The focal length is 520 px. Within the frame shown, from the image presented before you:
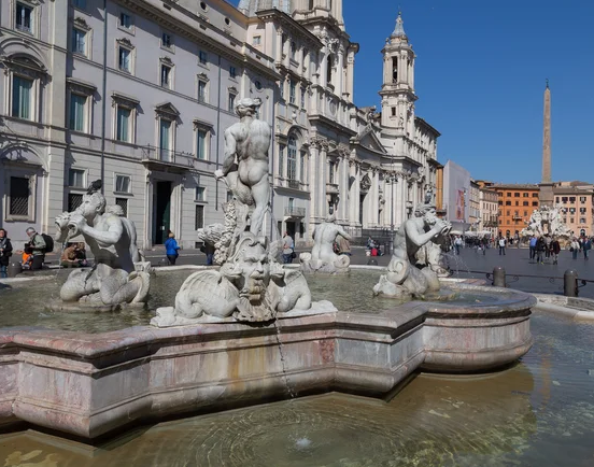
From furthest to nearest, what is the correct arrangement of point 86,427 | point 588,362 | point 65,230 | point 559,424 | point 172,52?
point 172,52
point 588,362
point 65,230
point 559,424
point 86,427

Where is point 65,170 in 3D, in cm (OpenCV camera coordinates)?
(-987, -268, 2234)

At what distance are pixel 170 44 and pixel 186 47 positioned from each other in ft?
3.87

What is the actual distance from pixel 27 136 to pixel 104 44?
643 centimetres

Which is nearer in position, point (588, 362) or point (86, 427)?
point (86, 427)

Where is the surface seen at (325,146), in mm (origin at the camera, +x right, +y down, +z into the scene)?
(2457, -7460, 45014)

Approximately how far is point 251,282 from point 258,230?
8.68 feet

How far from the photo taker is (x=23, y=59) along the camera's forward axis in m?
20.4

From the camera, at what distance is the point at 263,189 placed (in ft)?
21.2

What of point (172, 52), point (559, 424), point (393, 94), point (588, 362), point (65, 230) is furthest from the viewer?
point (393, 94)

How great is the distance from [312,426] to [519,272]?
1706 cm

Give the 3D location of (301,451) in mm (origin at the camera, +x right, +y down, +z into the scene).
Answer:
(30, 1329, 3217)

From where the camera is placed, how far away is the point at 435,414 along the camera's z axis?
391 cm

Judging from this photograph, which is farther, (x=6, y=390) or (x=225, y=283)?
(x=225, y=283)

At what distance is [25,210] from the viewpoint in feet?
68.5

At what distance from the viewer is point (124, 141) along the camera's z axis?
84.3 feet

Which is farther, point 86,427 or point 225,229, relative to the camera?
point 225,229

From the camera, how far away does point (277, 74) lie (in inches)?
1482

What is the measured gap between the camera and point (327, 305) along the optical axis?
4272 millimetres

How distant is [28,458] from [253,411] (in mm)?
1458

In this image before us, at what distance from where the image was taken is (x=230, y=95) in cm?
3375

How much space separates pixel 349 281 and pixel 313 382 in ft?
14.4

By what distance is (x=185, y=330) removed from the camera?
350 cm
